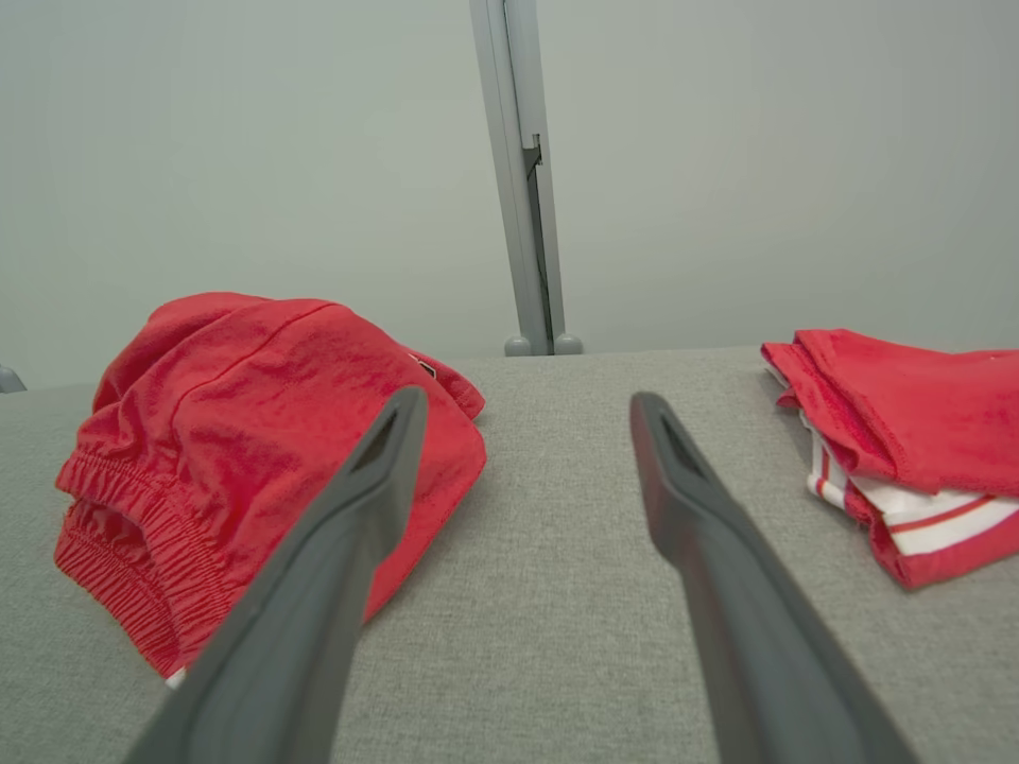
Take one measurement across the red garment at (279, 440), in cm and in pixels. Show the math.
True span: about 16.5 cm
Edge pixels: (136, 644), (365, 320)
Span in the image = sqrt((365 - 136)^2 + (644 - 320)^2) = 397 px
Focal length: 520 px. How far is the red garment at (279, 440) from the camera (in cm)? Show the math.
Depth = focal length * true span / span in the image = 520 * 16.5 / 397 = 21.6 cm
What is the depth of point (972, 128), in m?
0.517
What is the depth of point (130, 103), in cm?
62.7
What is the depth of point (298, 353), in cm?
22.6
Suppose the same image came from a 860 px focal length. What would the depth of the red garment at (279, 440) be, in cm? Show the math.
Depth = focal length * true span / span in the image = 860 * 16.5 / 397 = 35.7 cm
